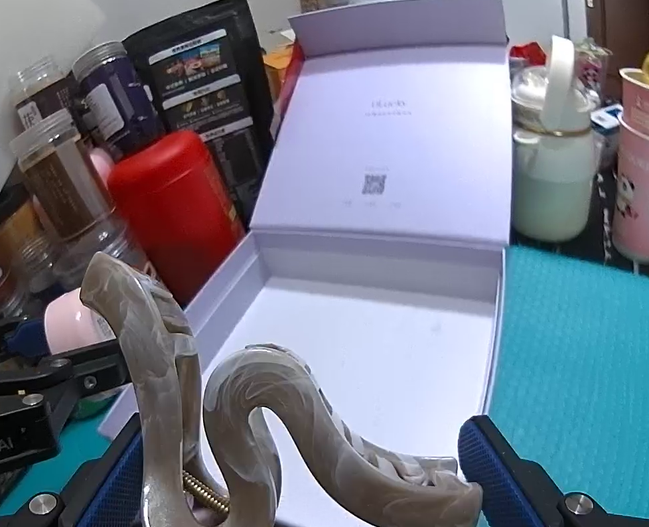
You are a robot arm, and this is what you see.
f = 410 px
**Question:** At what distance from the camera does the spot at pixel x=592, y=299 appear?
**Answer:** 28.6 cm

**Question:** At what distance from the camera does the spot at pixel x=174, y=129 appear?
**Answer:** 40.1 cm

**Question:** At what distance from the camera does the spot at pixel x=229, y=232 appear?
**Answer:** 38.2 cm

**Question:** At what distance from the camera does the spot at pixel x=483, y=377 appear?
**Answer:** 26.2 cm

